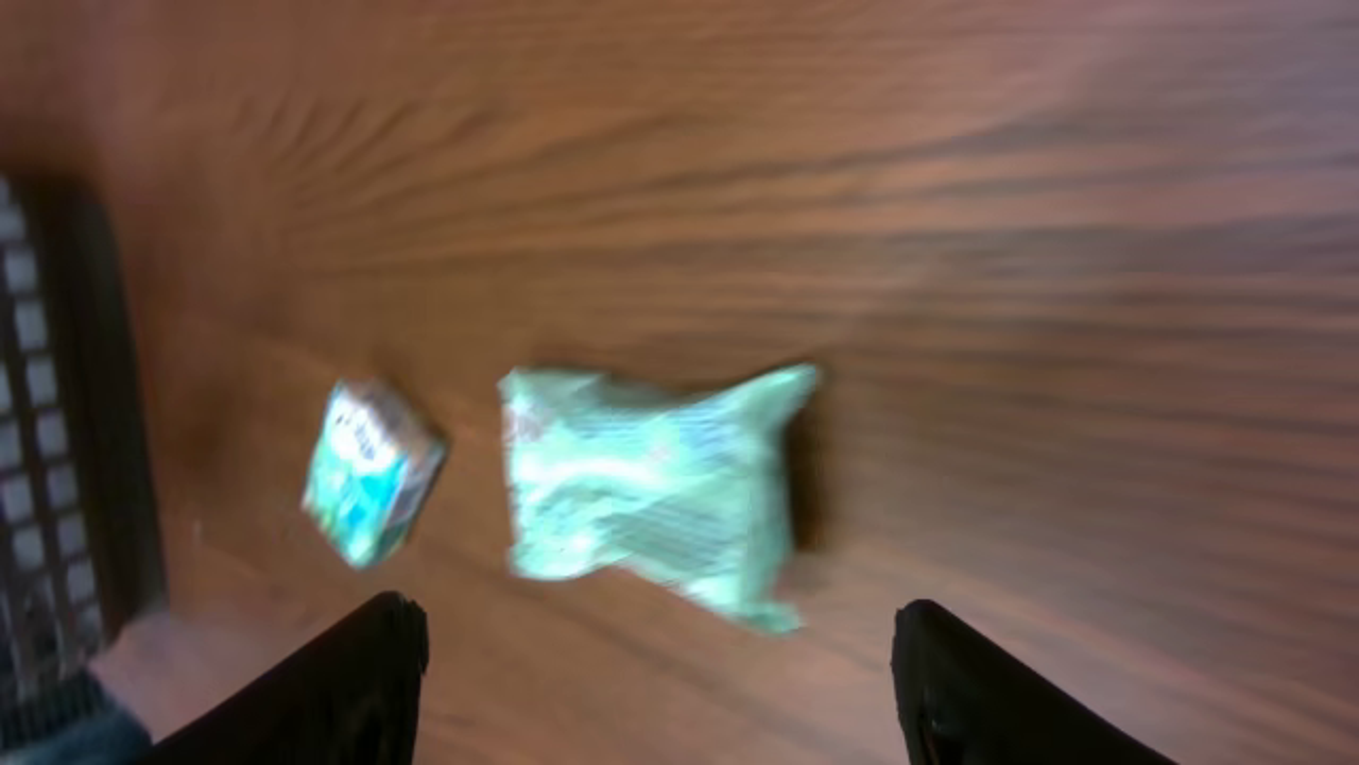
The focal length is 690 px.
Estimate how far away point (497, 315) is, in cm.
27.3
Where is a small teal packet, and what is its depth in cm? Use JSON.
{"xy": [379, 447], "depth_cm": 28.9}
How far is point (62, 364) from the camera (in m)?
0.443
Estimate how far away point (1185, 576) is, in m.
0.163
